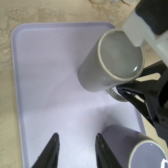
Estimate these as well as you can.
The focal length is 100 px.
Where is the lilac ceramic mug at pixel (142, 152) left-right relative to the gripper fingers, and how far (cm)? For the lilac ceramic mug at pixel (142, 152): 9.8cm to the right.
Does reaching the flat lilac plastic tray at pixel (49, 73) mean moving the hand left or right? The answer is left.
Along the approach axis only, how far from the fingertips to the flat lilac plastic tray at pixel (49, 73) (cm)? 15.1cm in the pointing direction.
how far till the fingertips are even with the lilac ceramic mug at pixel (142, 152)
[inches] About 1.1in, forward only.
